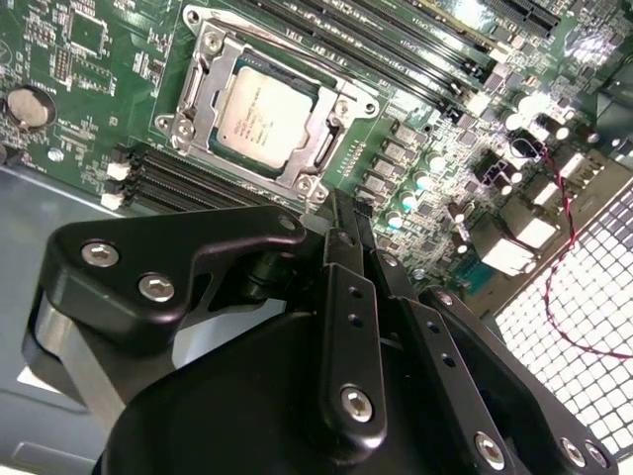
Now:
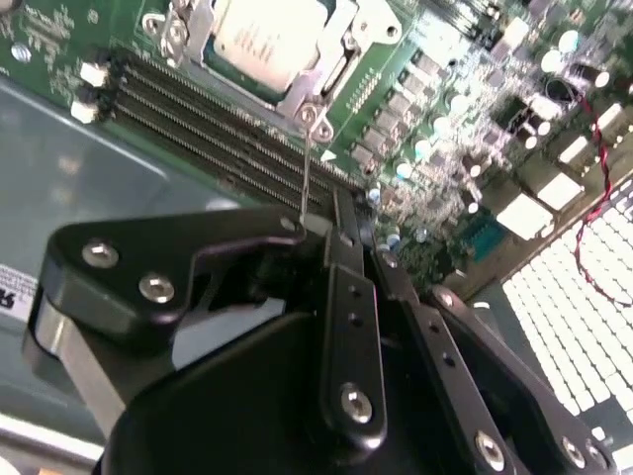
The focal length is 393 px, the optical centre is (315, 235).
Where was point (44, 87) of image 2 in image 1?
[76, 180]
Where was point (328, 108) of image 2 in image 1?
[322, 176]
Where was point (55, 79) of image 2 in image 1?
[85, 172]
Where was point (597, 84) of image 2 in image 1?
[558, 137]
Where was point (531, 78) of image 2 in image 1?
[500, 134]
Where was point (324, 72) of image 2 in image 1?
[315, 148]
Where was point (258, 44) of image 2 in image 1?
[255, 131]
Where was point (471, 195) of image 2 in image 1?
[460, 236]
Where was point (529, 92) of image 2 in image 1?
[500, 145]
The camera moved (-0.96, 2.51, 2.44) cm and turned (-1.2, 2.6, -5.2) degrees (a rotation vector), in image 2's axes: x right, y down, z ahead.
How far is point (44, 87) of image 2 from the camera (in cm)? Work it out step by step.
In image 1: (76, 180)
Lens distortion: small
With the camera's turn undone = (76, 180) rotated by (1.2, -2.6, 5.2) degrees = (57, 147)
Shift in y = 147 - 87 = 60 px
Pixels from centre = 147 - 235 = -88 px
Depth = (focal length · move down - pixels from centre · move ahead) / shift = (393 · 2.51 - (-88) · 2.44) / 60 = (986.43 - (-214.72)) / 60 = 1201.15 / 60 = 20.0 cm
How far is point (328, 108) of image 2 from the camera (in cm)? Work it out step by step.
In image 1: (322, 176)
Lens distortion: small
With the camera's turn undone = (322, 176) rotated by (1.2, -2.6, 5.2) degrees = (310, 168)
Shift in y = 168 - 108 = 60 px
Pixels from centre = 168 - 235 = -67 px
Depth = (focal length · move down - pixels from centre · move ahead) / shift = (393 · 2.51 - (-67) · 2.44) / 60 = (986.43 - (-163.48)) / 60 = 1149.91 / 60 = 19.2 cm
